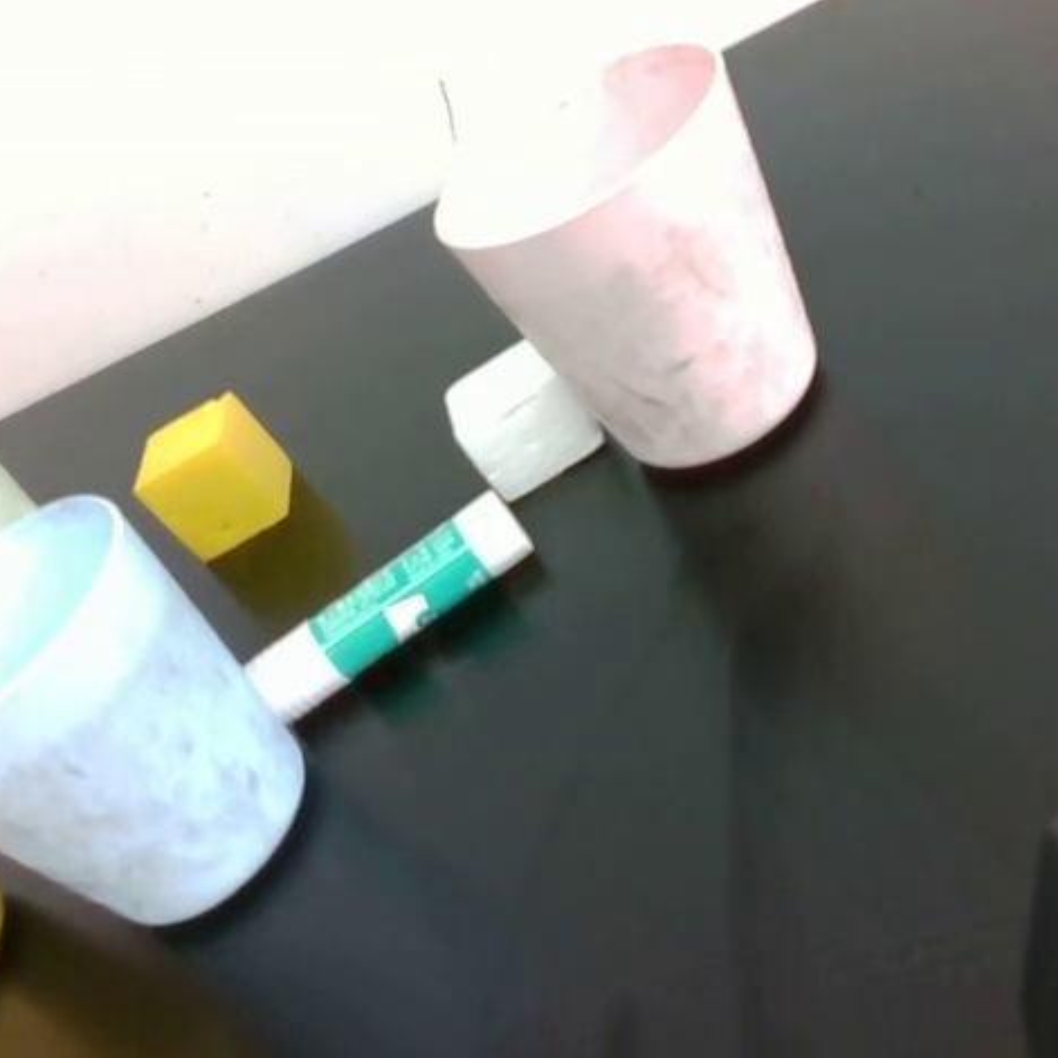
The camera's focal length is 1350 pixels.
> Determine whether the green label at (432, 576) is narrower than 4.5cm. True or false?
true
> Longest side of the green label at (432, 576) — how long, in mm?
44mm.
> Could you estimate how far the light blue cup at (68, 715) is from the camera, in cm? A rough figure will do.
Close to 26cm.
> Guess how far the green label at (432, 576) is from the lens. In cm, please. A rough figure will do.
The camera is 33cm from the green label at (432, 576).
